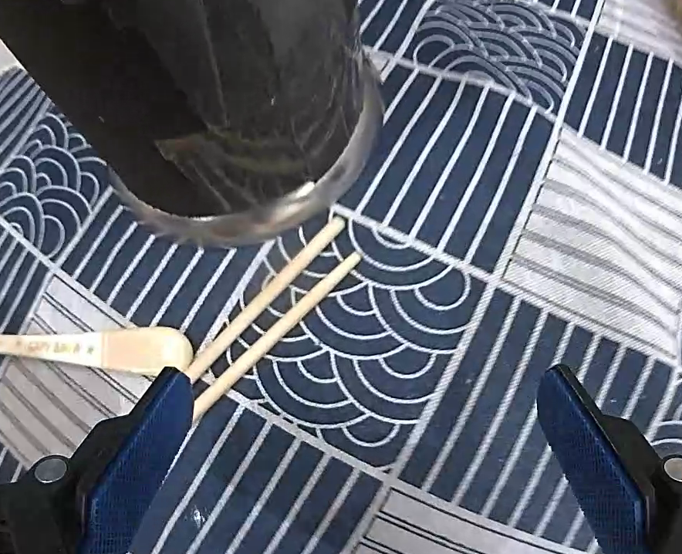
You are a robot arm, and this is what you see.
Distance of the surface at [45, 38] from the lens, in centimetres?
7.5 cm.

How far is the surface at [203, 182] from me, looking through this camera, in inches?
5.3 in.

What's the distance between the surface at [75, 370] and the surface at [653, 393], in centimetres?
20.8 cm.

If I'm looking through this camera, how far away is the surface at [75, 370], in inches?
6.1 in.

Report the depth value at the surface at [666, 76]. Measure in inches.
6.8 in.

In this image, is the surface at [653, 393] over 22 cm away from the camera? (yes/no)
No.

